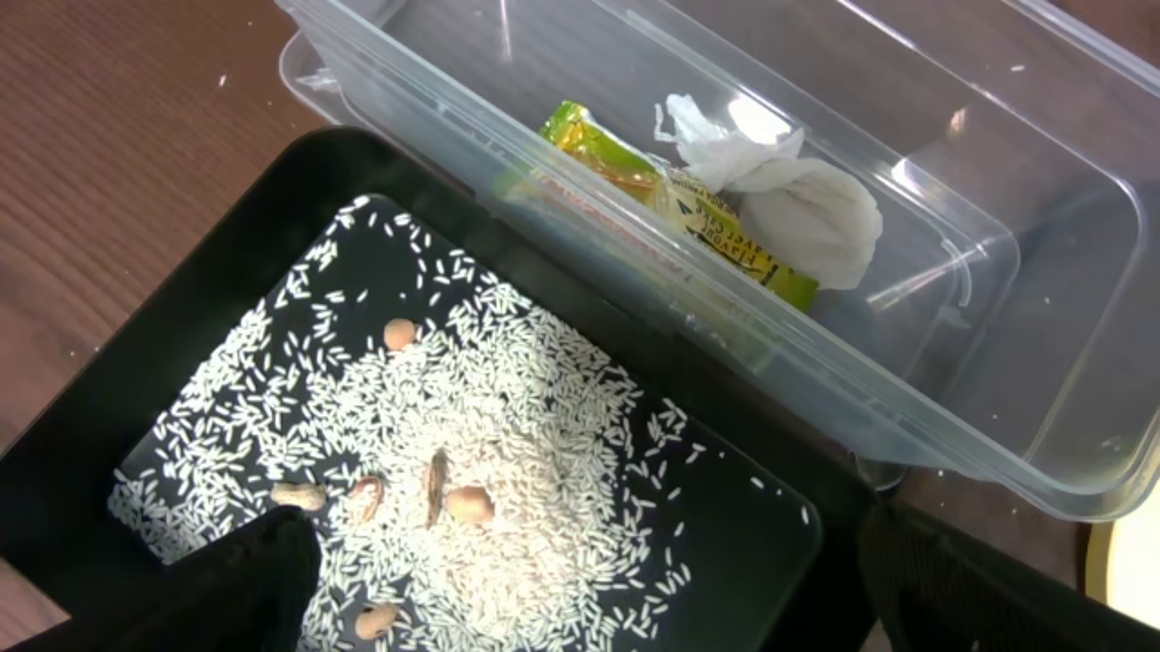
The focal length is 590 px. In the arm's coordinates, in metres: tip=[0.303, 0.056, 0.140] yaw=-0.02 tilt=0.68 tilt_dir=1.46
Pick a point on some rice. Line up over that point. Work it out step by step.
Rice: at (490, 473)
Spot straight below the gripper: (553, 491)
Error right in the picture: about -0.025 m
Error up in the picture: about 0.007 m
Picture right, in the arm's axes = (cos(yaw), sin(yaw)) = (cos(-0.02), sin(-0.02)) = (1.000, -0.020)
Picture up, in the arm's axes = (-sin(yaw), cos(yaw)) = (0.020, 1.000)
Move = error right * picture right + error up * picture up = -0.025 * (1.000, -0.020) + 0.007 * (0.020, 1.000) = (-0.025, 0.007) m
Target = tip + move = (0.303, 0.056) + (-0.025, 0.007) = (0.278, 0.063) m
Distance to move = sqrt((-0.025)^2 + 0.007^2) = 0.026 m
Lined up before moving (within 0.02 m)? 0.026 >= 0.02, so no
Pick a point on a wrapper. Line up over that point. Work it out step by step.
Wrapper: at (671, 191)
Spot straight below the gripper: (553, 491)
Error right in the picture: about 0.047 m
Error up in the picture: about 0.123 m
Picture right, in the arm's axes = (cos(yaw), sin(yaw)) = (cos(-0.02), sin(-0.02)) = (1.000, -0.020)
Picture up, in the arm's axes = (-sin(yaw), cos(yaw)) = (0.020, 1.000)
Move = error right * picture right + error up * picture up = 0.047 * (1.000, -0.020) + 0.123 * (0.020, 1.000) = (0.049, 0.122) m
Target = tip + move = (0.303, 0.056) + (0.049, 0.122) = (0.352, 0.178) m
Distance to move = sqrt(0.049^2 + 0.122^2) = 0.131 m
Lined up before moving (within 0.02 m)? 0.131 >= 0.02, so no
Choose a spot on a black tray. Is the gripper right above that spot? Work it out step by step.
Black tray: at (216, 236)
Spot straight below the gripper: (553, 491)
Error right in the picture: about -0.127 m
Error up in the picture: about 0.091 m
Picture right, in the arm's axes = (cos(yaw), sin(yaw)) = (cos(-0.02), sin(-0.02)) = (1.000, -0.020)
Picture up, in the arm's axes = (-sin(yaw), cos(yaw)) = (0.020, 1.000)
Move = error right * picture right + error up * picture up = -0.127 * (1.000, -0.020) + 0.091 * (0.020, 1.000) = (-0.125, 0.094) m
Target = tip + move = (0.303, 0.056) + (-0.125, 0.094) = (0.178, 0.150) m
Distance to move = sqrt((-0.125)^2 + 0.094^2) = 0.156 m
Lined up (within 0.02 m)? 0.156 >= 0.02, so no
